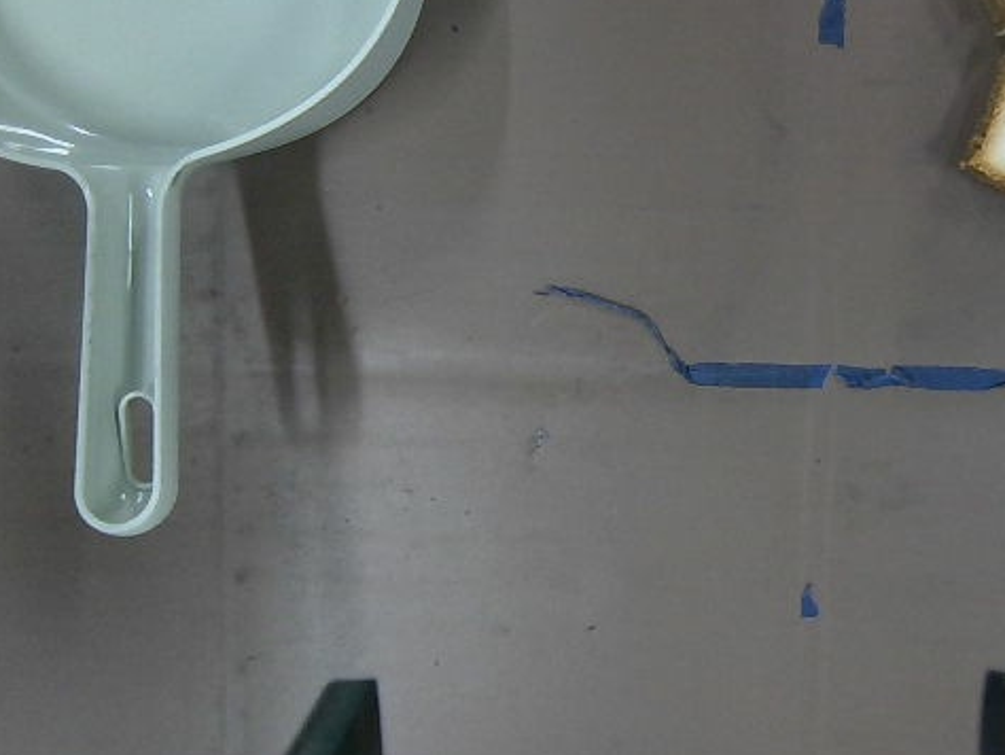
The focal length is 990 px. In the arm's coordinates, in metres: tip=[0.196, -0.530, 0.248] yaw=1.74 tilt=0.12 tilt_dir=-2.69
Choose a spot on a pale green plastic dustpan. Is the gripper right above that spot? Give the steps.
Pale green plastic dustpan: pixel (155, 5)
Going straight down, the gripper lands at: (656, 482)
Error right in the picture: about -0.201 m
Error up in the picture: about 0.203 m
Picture right, in the arm's axes = (cos(yaw), sin(yaw)) = (cos(1.74), sin(1.74)) = (-0.168, 0.986)
Picture up, in the arm's axes = (-sin(yaw), cos(yaw)) = (-0.986, -0.168)
Move = error right * picture right + error up * picture up = -0.201 * (-0.168, 0.986) + 0.203 * (-0.986, -0.168) = (-0.166, -0.232) m
Goal = tip + move = (0.196, -0.530) + (-0.166, -0.232) = (0.030, -0.762) m
Length of the move = sqrt((-0.166)^2 + (-0.232)^2) = 0.285 m
Lined up (within 0.02 m)? 0.285 >= 0.02, so no
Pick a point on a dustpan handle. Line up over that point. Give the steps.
Dustpan handle: pixel (130, 306)
Going straight down, the gripper lands at: (656, 482)
Error right in the picture: about -0.183 m
Error up in the picture: about 0.076 m
Picture right, in the arm's axes = (cos(yaw), sin(yaw)) = (cos(1.74), sin(1.74)) = (-0.168, 0.986)
Picture up, in the arm's axes = (-sin(yaw), cos(yaw)) = (-0.986, -0.168)
Move = error right * picture right + error up * picture up = -0.183 * (-0.168, 0.986) + 0.076 * (-0.986, -0.168) = (-0.044, -0.193) m
Goal = tip + move = (0.196, -0.530) + (-0.044, -0.193) = (0.152, -0.723) m
Length of the move = sqrt((-0.044)^2 + (-0.193)^2) = 0.198 m
Lined up to begin with (within 0.02 m)? 0.198 >= 0.02, so no
